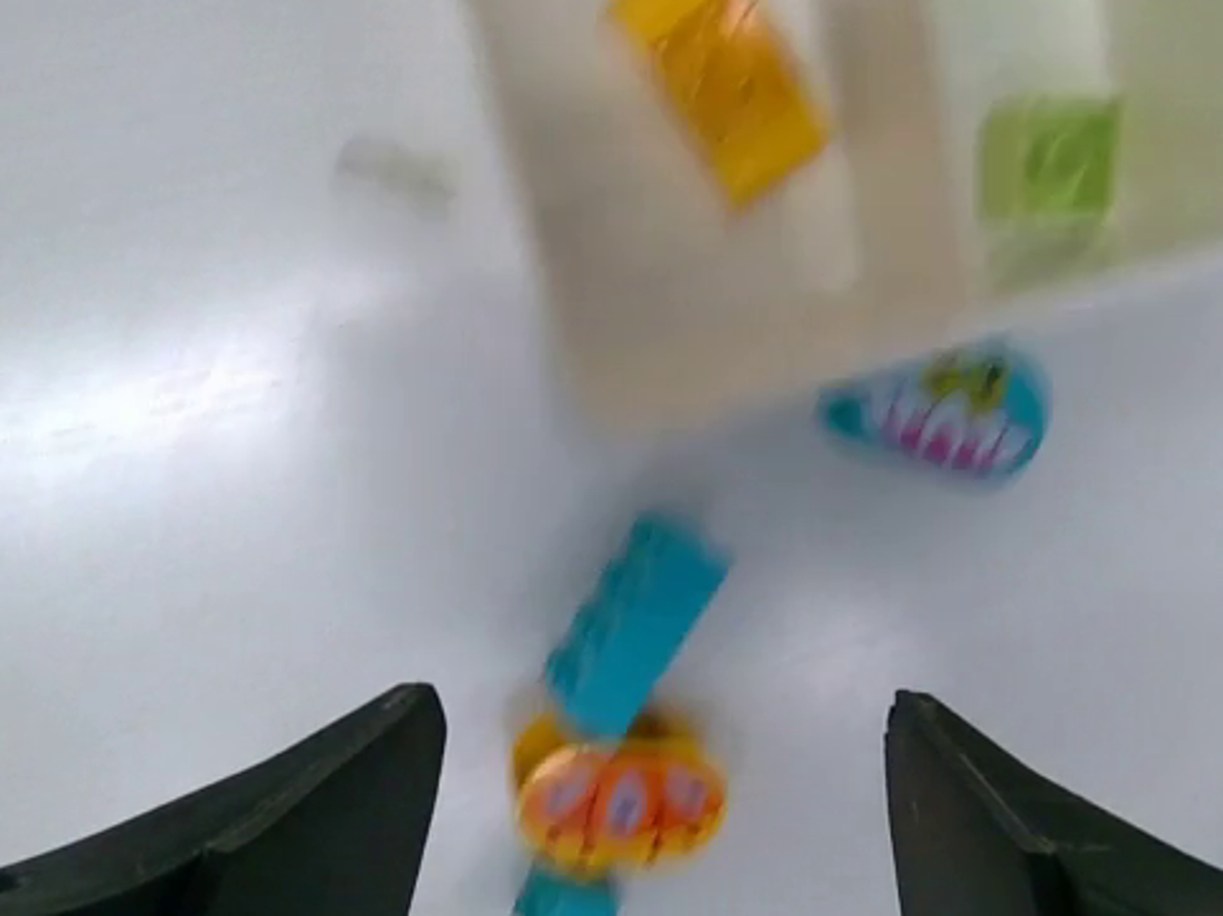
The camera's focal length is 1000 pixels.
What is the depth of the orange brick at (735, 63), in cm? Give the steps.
True size ≈ 3.2 cm
Edges: (669, 105), (781, 35)
Size in the image = √((781 − 669)² + (105 − 35)²) = 132 px
Distance from the camera = focal length × true size ÷ size in the image = 1000 × 3.2 ÷ 132 = 24.2 cm
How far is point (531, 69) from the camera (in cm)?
25.7
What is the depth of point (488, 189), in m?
0.26
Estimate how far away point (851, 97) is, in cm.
27.5
